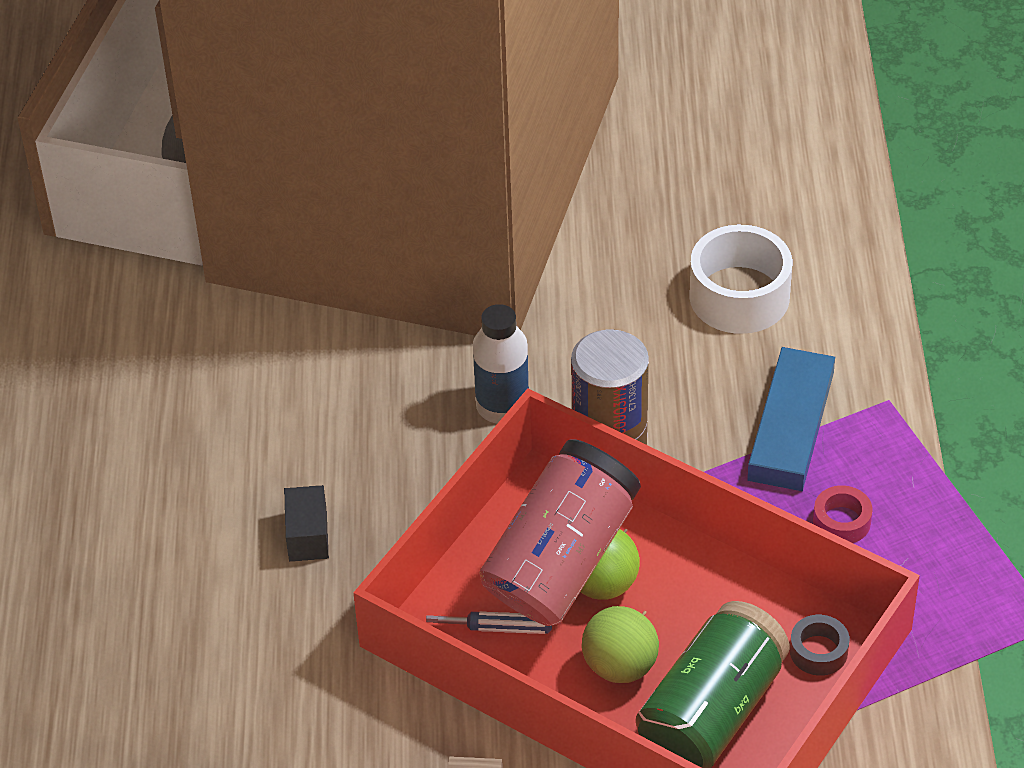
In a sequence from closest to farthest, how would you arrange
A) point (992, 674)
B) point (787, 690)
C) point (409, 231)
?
point (787, 690) < point (409, 231) < point (992, 674)

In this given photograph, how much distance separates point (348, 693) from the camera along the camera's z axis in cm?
220.7

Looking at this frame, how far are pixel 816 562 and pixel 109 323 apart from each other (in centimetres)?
70.6

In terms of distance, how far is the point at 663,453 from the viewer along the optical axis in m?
2.27

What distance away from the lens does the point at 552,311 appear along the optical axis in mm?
2482

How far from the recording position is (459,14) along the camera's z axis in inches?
85.54

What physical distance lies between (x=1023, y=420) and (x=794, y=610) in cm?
108.2

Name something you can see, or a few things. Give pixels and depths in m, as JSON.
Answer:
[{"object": "can", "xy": [612, 381], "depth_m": 2.263}, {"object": "bottle", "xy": [499, 363], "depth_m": 2.334}]

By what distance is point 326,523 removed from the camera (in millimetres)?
2306

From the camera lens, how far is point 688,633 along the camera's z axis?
2.23m

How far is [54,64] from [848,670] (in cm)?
93.9

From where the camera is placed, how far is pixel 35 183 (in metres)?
2.50

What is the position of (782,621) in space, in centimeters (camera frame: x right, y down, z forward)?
(22.6, 19.8, 223.8)

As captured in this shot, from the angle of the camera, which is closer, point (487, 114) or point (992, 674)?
point (487, 114)

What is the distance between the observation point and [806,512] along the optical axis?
2317 mm

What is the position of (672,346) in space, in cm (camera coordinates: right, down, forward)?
(14.7, -3.4, 245.0)

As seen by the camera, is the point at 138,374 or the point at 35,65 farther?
the point at 35,65

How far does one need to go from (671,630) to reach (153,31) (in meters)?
0.86
